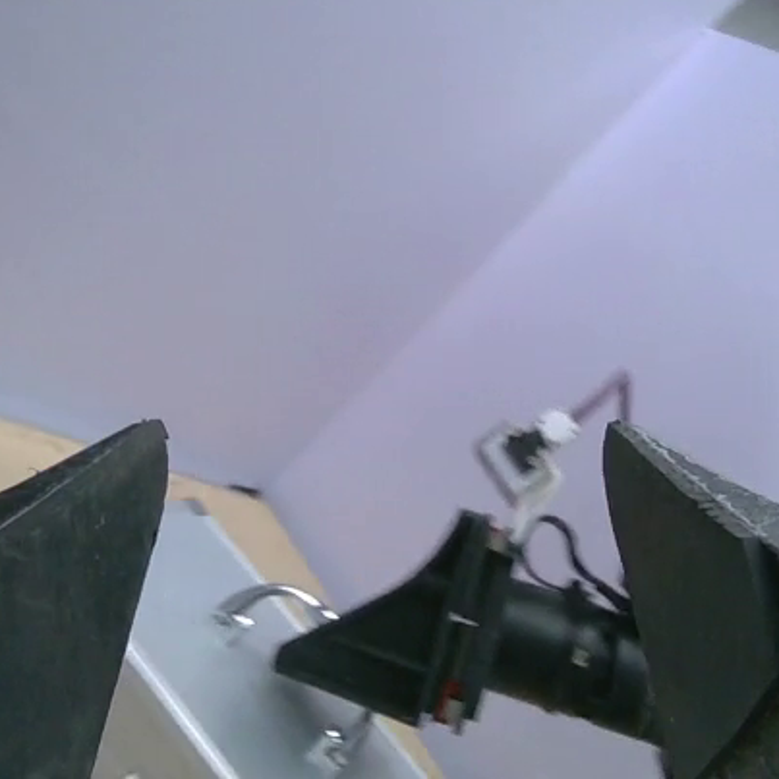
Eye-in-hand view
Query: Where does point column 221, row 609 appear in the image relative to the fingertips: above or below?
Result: below
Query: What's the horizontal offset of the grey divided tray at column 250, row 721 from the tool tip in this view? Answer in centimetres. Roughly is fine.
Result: 7 left
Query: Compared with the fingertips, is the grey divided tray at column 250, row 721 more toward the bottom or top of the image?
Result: bottom
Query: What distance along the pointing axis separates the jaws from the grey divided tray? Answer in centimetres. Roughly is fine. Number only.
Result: 1
